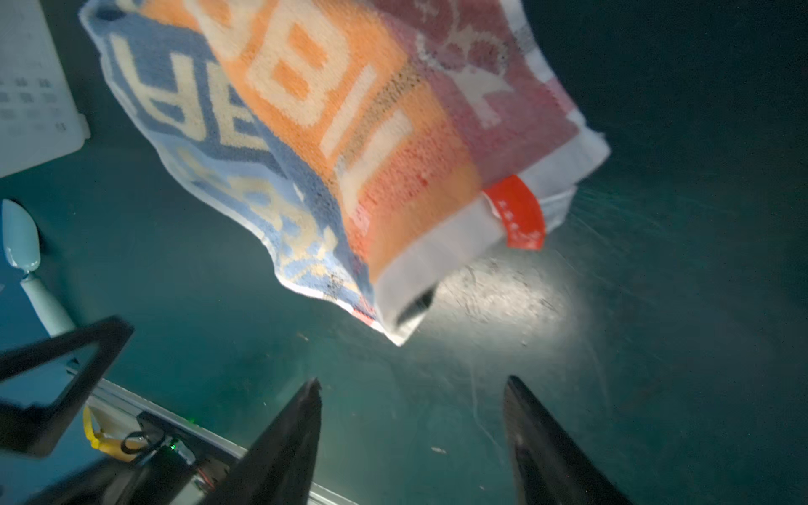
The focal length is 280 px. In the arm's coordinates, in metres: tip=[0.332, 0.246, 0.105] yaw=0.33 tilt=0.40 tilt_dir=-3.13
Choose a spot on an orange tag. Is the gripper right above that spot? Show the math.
Orange tag: at (514, 202)
Where the gripper would land: (456, 275)
Offset right in the picture ≈ 0.028 m
Offset up in the picture ≈ 0.057 m
Picture right, in the arm's axes = (cos(yaw), sin(yaw)) = (cos(0.33), sin(0.33)) = (0.946, 0.324)
Picture up, in the arm's axes = (-sin(yaw), cos(yaw)) = (-0.324, 0.946)
Move = offset right × picture right + offset up × picture up = 0.028 × (0.946, 0.324) + 0.057 × (-0.324, 0.946) = (0.008, 0.063) m
Target = tip + move = (0.332, 0.246) + (0.008, 0.063) = (0.340, 0.309) m
Distance to move = √(0.008² + 0.063²) = 0.064 m
Lined up (within 0.02 m)? 0.064 ≥ 0.02, so no
